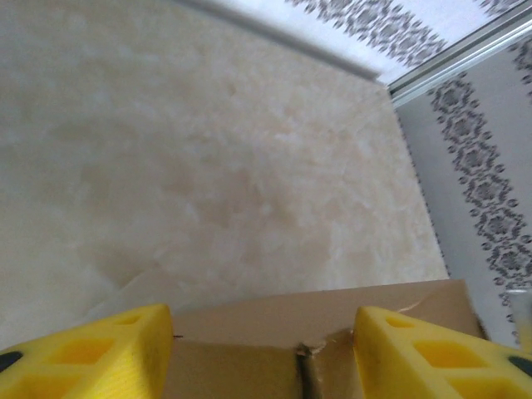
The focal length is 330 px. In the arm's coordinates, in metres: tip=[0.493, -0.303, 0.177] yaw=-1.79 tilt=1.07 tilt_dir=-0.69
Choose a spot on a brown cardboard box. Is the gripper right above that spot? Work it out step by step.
Brown cardboard box: pixel (276, 347)
Where the gripper would land: (102, 338)
Error right in the picture ~ -0.001 m
Error up in the picture ~ -0.006 m
Picture right, in the arm's axes = (cos(yaw), sin(yaw)) = (cos(-1.79), sin(-1.79)) = (-0.217, -0.976)
Picture up, in the arm's axes = (-sin(yaw), cos(yaw)) = (0.976, -0.217)
Move = error right * picture right + error up * picture up = -0.001 * (-0.217, -0.976) + (-0.006) * (0.976, -0.217) = (-0.006, 0.002) m
Goal = tip + move = (0.493, -0.303) + (-0.006, 0.002) = (0.487, -0.301) m
Length of the move = sqrt((-0.006)**2 + 0.002**2) = 0.006 m
Lined up (within 0.02 m)? 0.006 < 0.02, so yes
